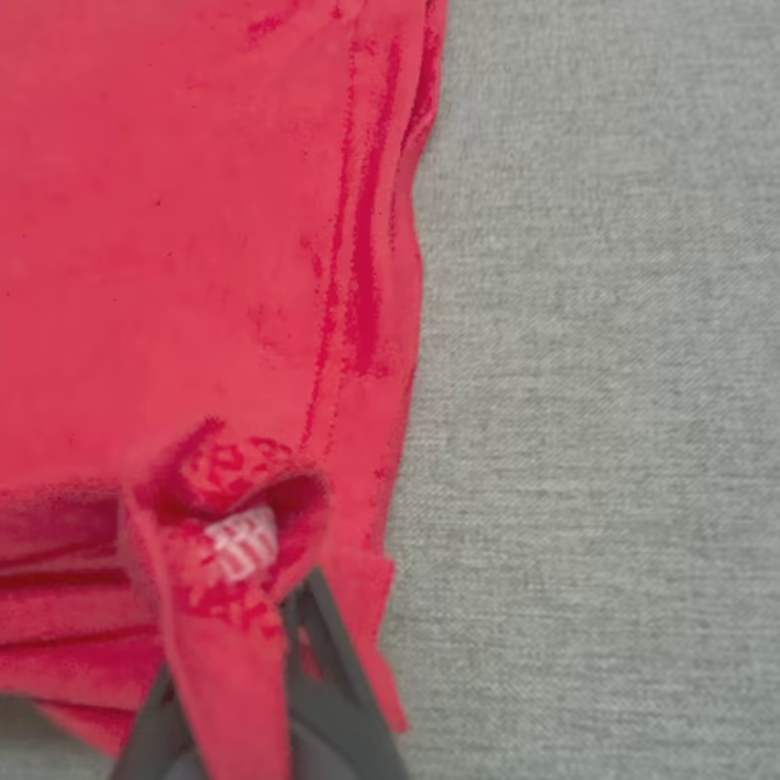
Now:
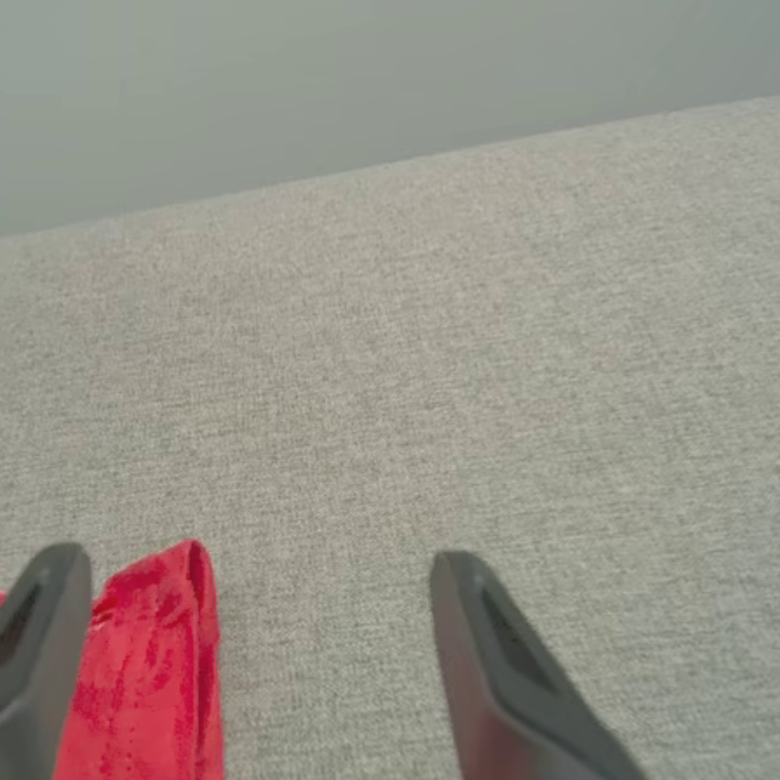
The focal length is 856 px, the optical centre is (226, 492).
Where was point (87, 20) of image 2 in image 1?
out of view
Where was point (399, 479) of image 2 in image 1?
[564, 34]
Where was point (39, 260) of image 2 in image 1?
out of view
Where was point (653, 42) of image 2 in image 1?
out of view
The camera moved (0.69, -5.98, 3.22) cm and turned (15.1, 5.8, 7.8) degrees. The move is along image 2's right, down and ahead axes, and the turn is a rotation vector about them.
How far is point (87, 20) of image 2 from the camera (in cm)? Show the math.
Match in image 1: out of view, so can't triangulate
Depth ≈ 49.6 cm
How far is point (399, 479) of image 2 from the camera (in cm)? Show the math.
Match in image 1: (564, 34)
Lens distortion: small
Corrected for the turn = (564, 34) rotated by (-15.1, -5.8, -7.8) degrees = (397, 272)
Parallax in y = 272 − 479 = -207 px
Pixels from centre = 272 − 492 = -220 px
Depth = (focal length × move down − pixels from centre × move ahead) ÷ parallax = (856 × (-5.98) − (-220) × 3.22) ÷ (-207) = (-5118.88 − (-708.4)) ÷ (-207) = -4410.48 ÷ (-207) = 21.3 cm
